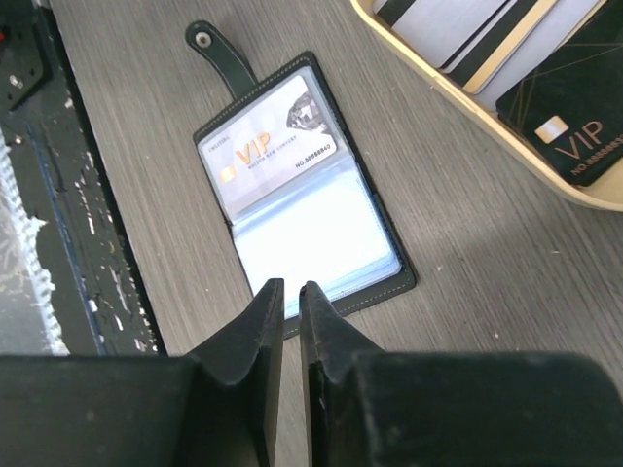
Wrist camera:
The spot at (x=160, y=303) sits 322mm from the camera.
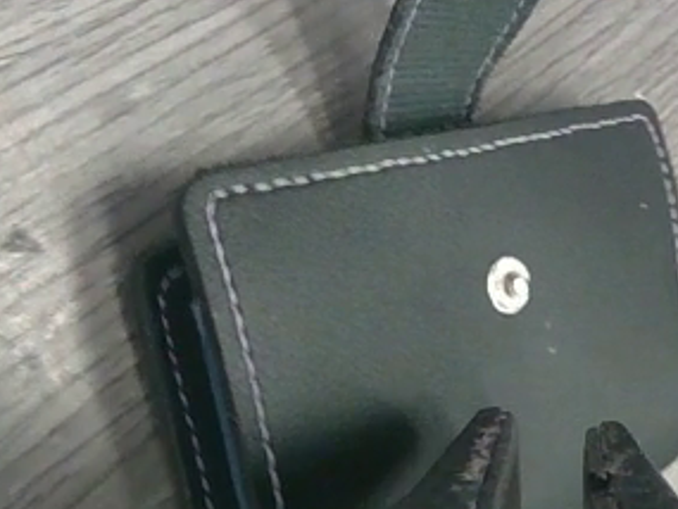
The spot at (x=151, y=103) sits 144mm from the camera.
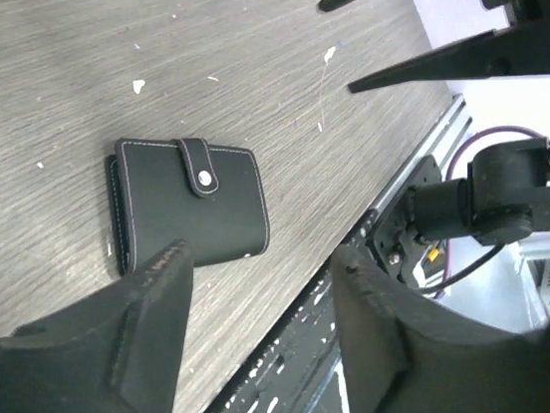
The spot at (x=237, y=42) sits 344mm from the camera.
